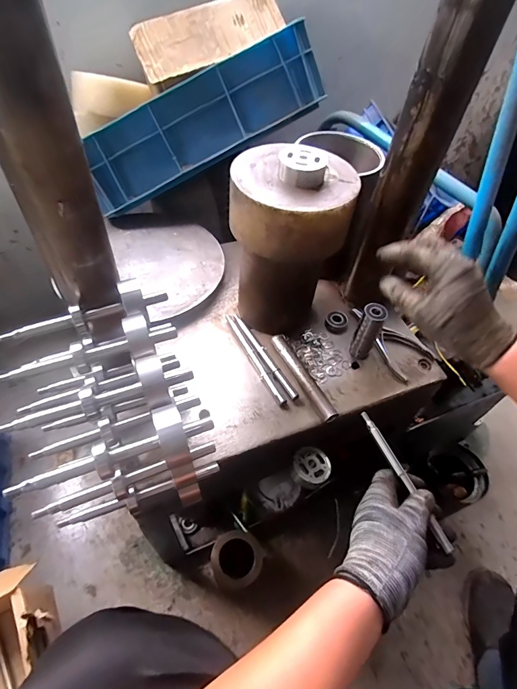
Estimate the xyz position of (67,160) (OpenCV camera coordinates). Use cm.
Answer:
(-14.9, -14.3, 29.8)

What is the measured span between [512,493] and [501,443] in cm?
12.0

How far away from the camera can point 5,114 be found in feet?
0.872

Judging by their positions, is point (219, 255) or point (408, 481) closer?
point (408, 481)

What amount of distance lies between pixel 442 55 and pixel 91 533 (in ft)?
3.101

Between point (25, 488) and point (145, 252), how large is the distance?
431mm

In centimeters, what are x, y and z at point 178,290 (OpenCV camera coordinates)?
(-12.3, -8.3, 58.7)

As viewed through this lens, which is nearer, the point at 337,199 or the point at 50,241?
the point at 50,241

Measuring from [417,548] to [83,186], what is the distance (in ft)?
1.406

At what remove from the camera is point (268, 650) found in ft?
0.959

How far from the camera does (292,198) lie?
0.410m

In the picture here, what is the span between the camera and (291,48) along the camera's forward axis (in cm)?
59.4

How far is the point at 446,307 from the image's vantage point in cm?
38.7

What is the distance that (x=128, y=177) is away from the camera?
24.81 inches

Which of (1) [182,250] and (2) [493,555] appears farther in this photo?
(2) [493,555]

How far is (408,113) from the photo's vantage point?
1.371ft

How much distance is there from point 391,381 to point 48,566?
28.20 inches

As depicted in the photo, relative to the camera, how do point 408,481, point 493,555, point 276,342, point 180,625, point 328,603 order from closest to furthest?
point 328,603 < point 180,625 < point 408,481 < point 276,342 < point 493,555

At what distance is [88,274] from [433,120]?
392 mm

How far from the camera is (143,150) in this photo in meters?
0.619

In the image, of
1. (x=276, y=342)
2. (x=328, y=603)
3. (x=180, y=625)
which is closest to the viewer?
(x=328, y=603)

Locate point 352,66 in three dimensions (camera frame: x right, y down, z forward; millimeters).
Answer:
(229, -677, 933)

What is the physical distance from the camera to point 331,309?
0.611 meters
